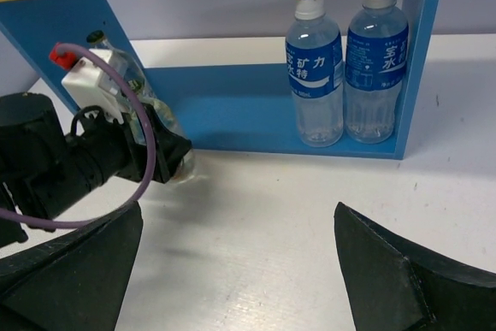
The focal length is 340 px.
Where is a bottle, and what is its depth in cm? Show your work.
Position in the image: (312, 41)
Opposite edges: (287, 68), (342, 65)
Apparent size = √((342 − 287)² + (68 − 65)²) = 55 px
Real size ≈ 6.2 cm
Distance = focal length × real size / apparent size = 340 × 6.2 / 55 = 38.3 cm
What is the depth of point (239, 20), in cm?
69.1
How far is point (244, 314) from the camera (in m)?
0.377
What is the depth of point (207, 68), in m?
0.652
